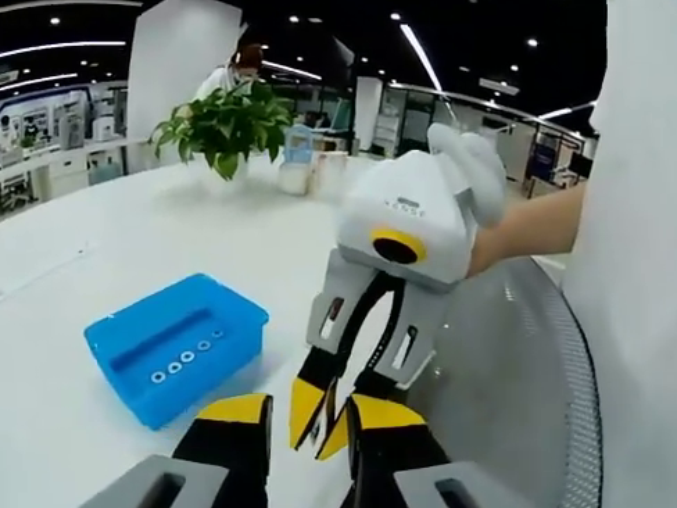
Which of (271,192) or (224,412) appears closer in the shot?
(224,412)

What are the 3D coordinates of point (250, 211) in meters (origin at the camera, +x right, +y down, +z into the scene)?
(-0.211, -0.102, 0.678)

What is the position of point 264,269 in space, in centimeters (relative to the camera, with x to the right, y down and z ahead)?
(-11.8, 2.6, 45.7)

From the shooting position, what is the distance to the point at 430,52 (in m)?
3.583

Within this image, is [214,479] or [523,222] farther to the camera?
[523,222]

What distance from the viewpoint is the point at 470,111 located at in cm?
457.1

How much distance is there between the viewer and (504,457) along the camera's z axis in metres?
0.162

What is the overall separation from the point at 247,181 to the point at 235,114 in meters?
0.319

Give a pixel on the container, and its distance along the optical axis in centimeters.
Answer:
(132, 379), 22.2 centimeters

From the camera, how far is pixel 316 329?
0.574ft

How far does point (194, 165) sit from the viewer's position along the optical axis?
1109 mm

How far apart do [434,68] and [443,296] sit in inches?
209.18

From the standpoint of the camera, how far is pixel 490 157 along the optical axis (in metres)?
0.122

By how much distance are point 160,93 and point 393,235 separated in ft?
9.866

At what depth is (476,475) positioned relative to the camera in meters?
0.050

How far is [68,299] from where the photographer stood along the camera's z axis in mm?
293

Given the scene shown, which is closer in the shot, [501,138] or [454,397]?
[454,397]

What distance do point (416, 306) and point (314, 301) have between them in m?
0.063
